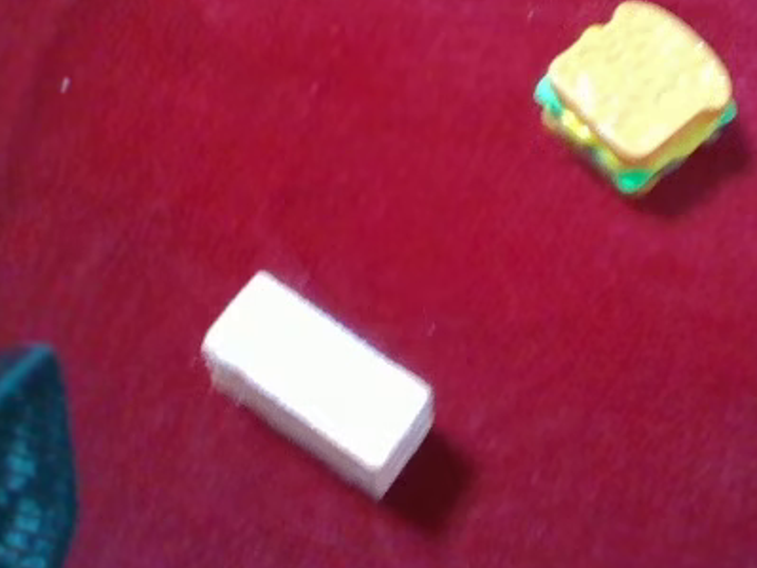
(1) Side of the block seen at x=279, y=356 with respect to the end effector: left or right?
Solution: Left
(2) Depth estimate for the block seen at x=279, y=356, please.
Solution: 332 mm
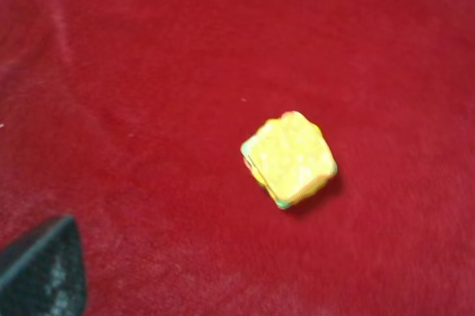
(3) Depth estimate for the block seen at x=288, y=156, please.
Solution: 399 mm
